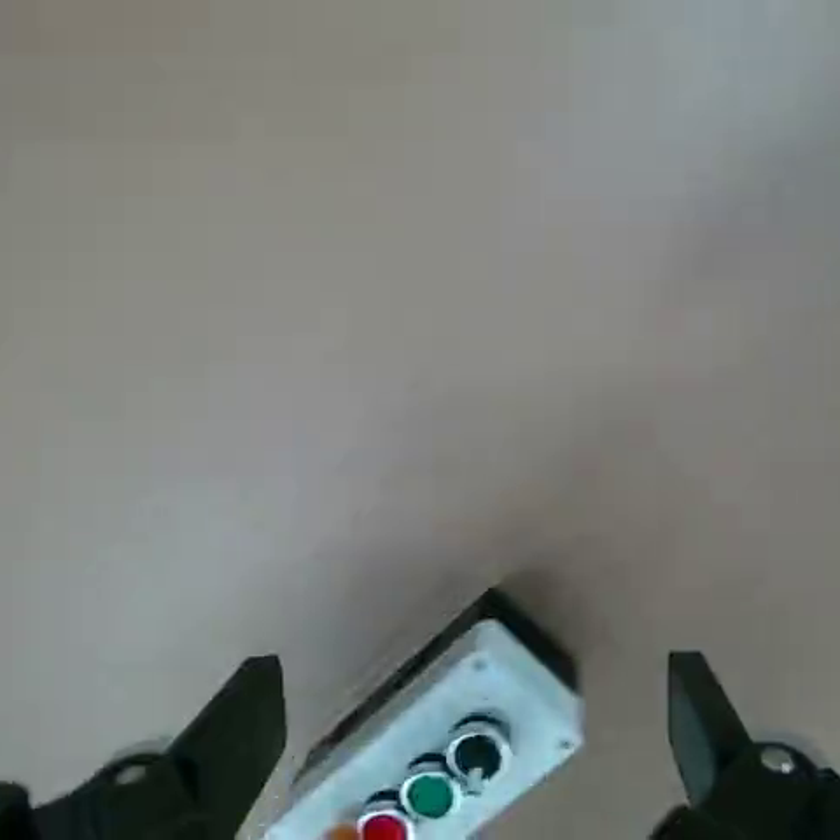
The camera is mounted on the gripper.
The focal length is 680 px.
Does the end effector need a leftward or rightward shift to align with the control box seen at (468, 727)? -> Left.
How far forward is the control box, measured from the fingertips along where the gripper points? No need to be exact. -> 6 inches.
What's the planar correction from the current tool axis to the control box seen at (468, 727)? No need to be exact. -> 1 inch to the left / 4 inches down.
